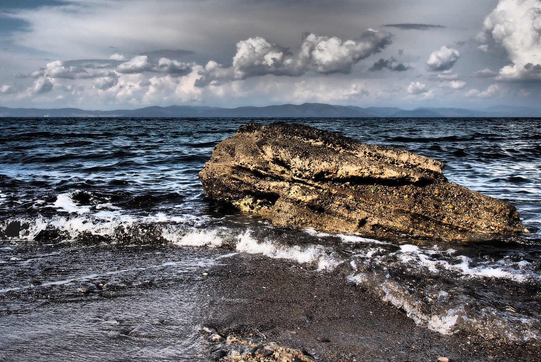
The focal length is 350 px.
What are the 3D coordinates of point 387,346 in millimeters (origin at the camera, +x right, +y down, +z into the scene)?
(953, 1344, 2874)

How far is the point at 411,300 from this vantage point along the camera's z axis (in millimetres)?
3595

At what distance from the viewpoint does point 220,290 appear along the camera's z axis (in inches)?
151

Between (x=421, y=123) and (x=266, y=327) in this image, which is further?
(x=421, y=123)

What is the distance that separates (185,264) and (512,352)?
357 centimetres

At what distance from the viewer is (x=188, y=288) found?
12.8 feet

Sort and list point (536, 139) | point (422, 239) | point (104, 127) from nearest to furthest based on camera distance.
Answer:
point (422, 239) → point (536, 139) → point (104, 127)

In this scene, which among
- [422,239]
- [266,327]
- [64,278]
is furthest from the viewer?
[422,239]

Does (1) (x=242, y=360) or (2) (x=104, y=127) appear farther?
(2) (x=104, y=127)

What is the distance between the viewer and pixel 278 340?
289 cm

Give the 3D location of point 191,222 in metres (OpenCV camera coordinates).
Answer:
(-1.43, 0.74, 6.32)

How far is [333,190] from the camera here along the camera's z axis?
20.7ft

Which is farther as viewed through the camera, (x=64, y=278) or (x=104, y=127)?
(x=104, y=127)

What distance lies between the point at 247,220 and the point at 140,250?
1966 mm

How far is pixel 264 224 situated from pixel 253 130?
8.42 ft

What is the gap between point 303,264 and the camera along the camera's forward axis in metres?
4.61

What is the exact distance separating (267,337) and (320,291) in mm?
1080

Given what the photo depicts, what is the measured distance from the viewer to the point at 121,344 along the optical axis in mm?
2816

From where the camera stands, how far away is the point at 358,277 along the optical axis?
415cm

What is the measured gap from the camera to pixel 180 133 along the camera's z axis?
3344 centimetres

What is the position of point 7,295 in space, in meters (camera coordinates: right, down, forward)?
(-2.79, 1.22, 3.70)

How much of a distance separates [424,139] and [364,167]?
2274 centimetres

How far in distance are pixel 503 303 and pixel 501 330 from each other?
533mm
